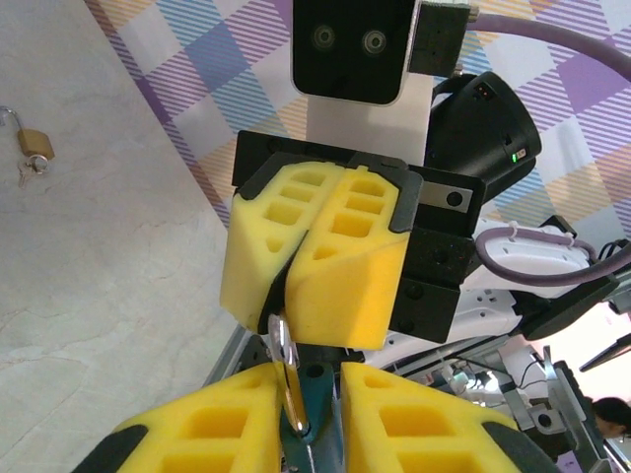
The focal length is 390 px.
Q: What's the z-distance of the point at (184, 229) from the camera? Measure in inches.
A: 21.1
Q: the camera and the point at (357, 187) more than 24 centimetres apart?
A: no
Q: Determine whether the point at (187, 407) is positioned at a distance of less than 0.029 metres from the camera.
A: no
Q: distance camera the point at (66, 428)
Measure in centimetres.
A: 26.1
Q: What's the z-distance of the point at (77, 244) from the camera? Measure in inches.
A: 13.7
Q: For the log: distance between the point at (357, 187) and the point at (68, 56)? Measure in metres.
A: 0.527
